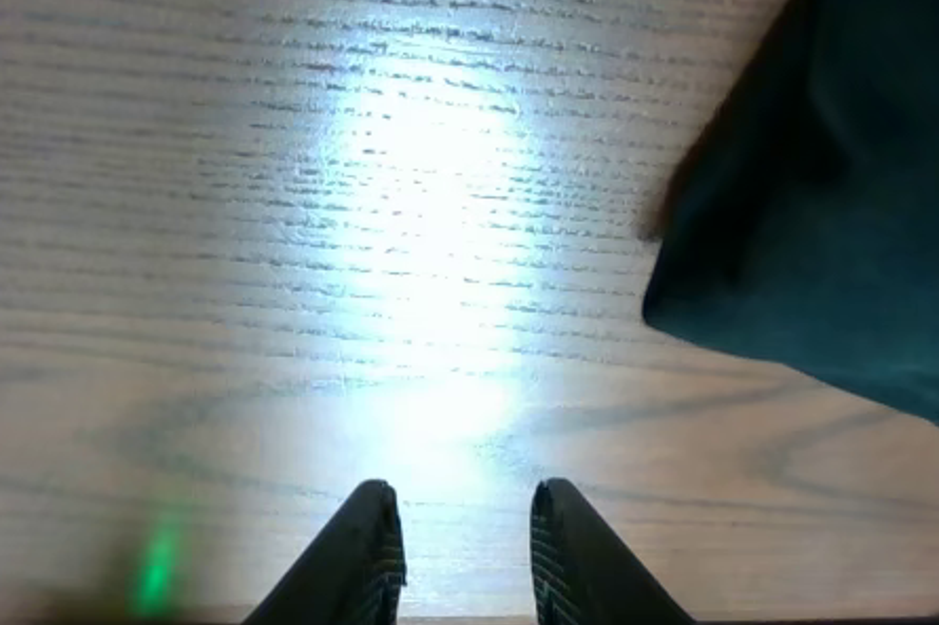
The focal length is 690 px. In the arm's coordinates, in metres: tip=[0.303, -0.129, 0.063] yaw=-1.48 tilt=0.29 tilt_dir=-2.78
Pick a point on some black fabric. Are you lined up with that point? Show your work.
Black fabric: at (899, 250)
Going straight down, the gripper lands at: (439, 198)
Offset right in the picture ≈ 0.097 m
Offset up in the picture ≈ -0.004 m
Picture right, in the arm's axes = (cos(yaw), sin(yaw)) = (cos(-1.48), sin(-1.48)) = (0.091, -0.996)
Picture up, in the arm's axes = (-sin(yaw), cos(yaw)) = (0.996, 0.091)
Move = offset right * picture right + offset up * picture up = 0.097 * (0.091, -0.996) + (-0.004) * (0.996, 0.091) = (0.005, -0.097) m
Target = tip + move = (0.303, -0.129) + (0.005, -0.097) = (0.308, -0.226) m
Length of the move = sqrt(0.005^2 + (-0.097)^2) = 0.097 m
Lined up (within 0.02 m)? 0.097 >= 0.02, so no
